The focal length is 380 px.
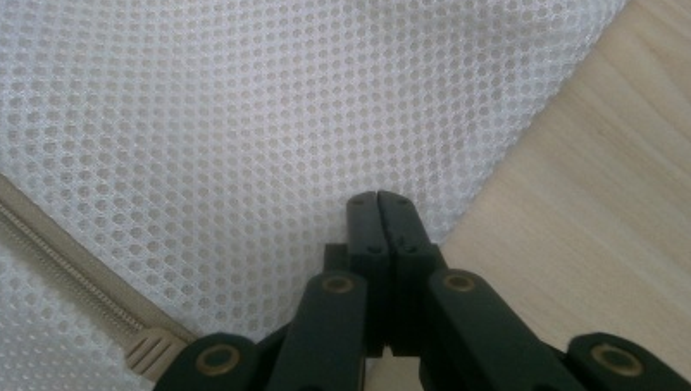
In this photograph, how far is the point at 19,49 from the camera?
95 mm

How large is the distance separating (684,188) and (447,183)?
0.282 feet

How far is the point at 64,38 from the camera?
0.315 feet

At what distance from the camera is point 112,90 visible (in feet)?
0.316

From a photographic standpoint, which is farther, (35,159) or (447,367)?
(35,159)

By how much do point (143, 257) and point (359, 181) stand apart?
0.190 feet

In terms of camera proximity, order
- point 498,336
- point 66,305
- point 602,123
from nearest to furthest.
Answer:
1. point 498,336
2. point 66,305
3. point 602,123

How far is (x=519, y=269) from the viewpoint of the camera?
4.55 inches

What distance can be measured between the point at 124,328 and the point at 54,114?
5.8 centimetres

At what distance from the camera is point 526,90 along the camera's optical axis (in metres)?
0.096

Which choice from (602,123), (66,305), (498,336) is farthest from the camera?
(602,123)

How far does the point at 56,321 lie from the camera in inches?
3.54

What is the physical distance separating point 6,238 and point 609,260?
170mm

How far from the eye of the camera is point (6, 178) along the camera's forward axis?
3.70 inches

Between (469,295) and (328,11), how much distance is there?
7.8cm

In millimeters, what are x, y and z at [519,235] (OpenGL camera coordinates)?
(54, -12, -116)

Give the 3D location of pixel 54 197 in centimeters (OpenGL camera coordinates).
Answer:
(-7.4, 0.0, -9.4)

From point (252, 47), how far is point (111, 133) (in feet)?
0.140

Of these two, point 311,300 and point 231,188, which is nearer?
point 311,300

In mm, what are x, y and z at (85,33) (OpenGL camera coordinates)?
(-68, 42, -96)

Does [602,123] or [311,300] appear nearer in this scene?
[311,300]

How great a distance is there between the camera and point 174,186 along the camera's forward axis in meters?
0.095

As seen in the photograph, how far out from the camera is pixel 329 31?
0.323 feet
